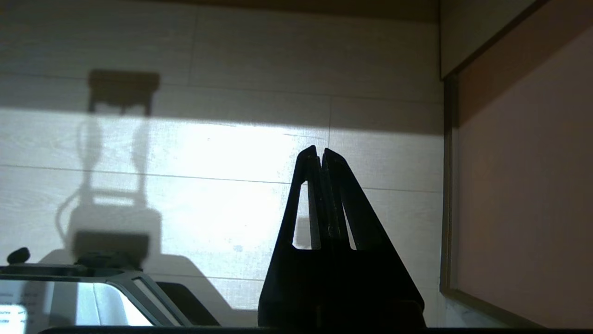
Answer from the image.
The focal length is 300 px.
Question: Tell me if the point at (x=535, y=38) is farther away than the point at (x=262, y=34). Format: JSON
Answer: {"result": false}

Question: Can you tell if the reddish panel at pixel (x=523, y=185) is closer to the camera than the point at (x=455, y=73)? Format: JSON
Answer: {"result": true}

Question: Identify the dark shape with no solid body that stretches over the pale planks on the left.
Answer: It is a shadow cast on the pale surface.

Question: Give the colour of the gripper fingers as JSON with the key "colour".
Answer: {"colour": "black"}

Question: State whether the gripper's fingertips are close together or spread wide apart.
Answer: Close together

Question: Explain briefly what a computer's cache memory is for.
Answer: Cache memory keeps frequently used data close to the processor so it can be fetched faster.

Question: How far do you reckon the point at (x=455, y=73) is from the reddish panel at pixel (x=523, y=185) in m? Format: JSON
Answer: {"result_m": 0.288}

